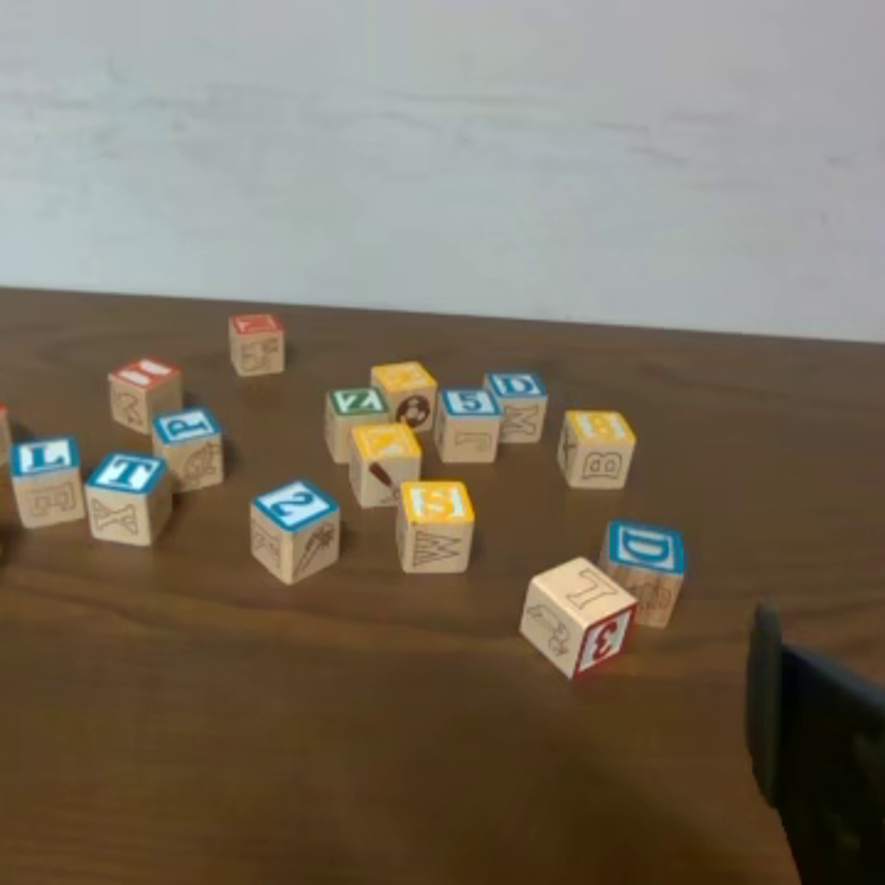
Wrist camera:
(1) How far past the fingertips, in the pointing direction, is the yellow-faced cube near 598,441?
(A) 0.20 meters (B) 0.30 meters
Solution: (B)
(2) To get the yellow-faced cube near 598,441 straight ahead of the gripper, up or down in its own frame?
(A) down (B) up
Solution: (A)
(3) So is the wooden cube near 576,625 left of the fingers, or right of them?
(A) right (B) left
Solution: (A)
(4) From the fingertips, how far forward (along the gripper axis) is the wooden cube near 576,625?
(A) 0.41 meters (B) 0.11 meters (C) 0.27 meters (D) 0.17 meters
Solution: (D)
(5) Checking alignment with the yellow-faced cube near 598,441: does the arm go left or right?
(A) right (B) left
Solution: (A)
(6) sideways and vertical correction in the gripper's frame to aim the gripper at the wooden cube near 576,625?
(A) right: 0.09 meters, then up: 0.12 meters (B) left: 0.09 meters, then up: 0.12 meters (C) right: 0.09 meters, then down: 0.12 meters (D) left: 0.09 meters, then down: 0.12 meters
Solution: (C)
